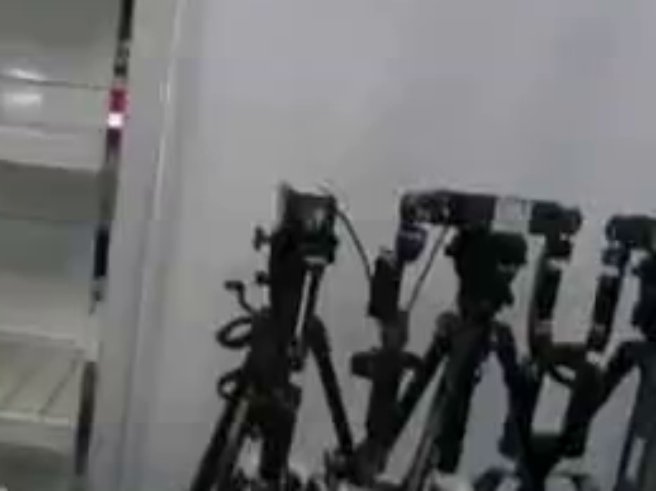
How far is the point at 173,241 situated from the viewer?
152.8 cm

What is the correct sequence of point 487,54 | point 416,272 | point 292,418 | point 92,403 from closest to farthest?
1. point 92,403
2. point 292,418
3. point 416,272
4. point 487,54

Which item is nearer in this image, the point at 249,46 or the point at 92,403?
the point at 92,403

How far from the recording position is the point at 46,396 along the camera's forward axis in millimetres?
1133

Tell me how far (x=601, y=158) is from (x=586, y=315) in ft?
0.993

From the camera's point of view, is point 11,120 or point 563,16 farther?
point 563,16

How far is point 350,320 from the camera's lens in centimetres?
159.8

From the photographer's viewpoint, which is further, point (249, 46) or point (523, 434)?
point (249, 46)

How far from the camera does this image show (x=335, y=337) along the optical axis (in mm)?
1593

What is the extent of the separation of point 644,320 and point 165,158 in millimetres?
813

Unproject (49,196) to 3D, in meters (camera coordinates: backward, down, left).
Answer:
(-1.357, -0.085, 0.463)

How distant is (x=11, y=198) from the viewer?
4.434 feet

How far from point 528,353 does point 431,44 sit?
604 mm

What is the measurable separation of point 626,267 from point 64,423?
92.2 cm

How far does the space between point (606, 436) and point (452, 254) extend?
578 mm

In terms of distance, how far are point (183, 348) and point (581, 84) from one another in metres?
0.870

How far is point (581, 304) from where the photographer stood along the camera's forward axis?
1.610 metres

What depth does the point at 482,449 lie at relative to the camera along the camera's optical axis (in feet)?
5.086

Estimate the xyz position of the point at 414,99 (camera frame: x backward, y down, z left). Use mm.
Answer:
(-1634, -262, -147)

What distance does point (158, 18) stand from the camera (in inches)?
53.77

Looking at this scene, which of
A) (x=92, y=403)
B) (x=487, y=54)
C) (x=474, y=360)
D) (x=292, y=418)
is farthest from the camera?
(x=487, y=54)

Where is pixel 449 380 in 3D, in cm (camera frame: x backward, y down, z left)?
(-121.9, 19.1, -16.5)

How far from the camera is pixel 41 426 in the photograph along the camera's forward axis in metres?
1.018
